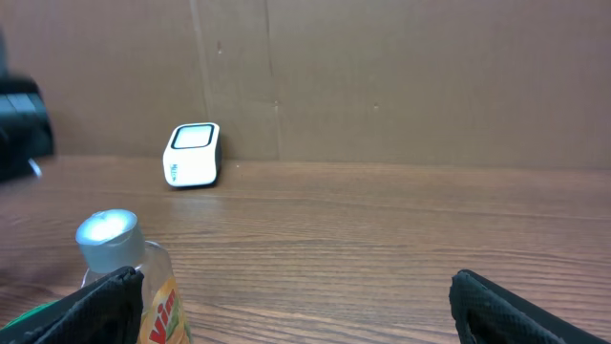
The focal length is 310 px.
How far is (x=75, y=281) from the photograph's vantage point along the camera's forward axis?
14.15 inches

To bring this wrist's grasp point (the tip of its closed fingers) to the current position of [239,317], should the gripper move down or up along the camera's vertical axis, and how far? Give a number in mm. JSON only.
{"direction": "down", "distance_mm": 110}

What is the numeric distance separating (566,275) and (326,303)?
26.6 centimetres

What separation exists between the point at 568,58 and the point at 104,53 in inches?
33.47

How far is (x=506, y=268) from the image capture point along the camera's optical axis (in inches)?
13.75

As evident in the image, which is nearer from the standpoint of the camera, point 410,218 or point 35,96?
point 35,96

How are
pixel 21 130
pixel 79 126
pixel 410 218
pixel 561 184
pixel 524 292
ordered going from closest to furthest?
1. pixel 21 130
2. pixel 524 292
3. pixel 410 218
4. pixel 561 184
5. pixel 79 126

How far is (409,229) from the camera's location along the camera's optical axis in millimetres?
422

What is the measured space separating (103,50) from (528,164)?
86.6 cm

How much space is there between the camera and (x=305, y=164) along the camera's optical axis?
634 millimetres

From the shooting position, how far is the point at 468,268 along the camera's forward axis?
352 mm

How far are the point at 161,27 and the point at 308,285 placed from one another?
0.546m

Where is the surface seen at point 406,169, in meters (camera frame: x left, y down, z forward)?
(-0.197, -0.002, 0.591)

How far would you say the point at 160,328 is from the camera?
0.194 m

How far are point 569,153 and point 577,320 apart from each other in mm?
391

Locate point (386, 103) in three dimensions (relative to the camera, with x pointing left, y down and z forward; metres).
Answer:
(-0.155, -0.124, 0.574)

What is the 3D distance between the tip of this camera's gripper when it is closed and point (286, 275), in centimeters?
27.4

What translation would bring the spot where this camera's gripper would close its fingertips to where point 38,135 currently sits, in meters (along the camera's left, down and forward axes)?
(0.194, -0.061, 0.130)

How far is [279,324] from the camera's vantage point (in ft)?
0.971

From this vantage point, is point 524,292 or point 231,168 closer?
point 524,292

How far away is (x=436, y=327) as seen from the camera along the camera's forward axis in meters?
0.286

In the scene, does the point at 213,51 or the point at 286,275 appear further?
the point at 213,51

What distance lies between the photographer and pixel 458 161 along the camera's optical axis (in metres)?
0.596

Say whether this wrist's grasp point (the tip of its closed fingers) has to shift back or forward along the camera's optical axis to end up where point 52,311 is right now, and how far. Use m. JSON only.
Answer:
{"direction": "back", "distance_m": 0.032}

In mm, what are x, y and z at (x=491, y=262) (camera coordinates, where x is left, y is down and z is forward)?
(-220, 107, 358)

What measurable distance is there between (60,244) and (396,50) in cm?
59.7

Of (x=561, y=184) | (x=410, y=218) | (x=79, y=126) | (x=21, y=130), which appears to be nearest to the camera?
(x=21, y=130)
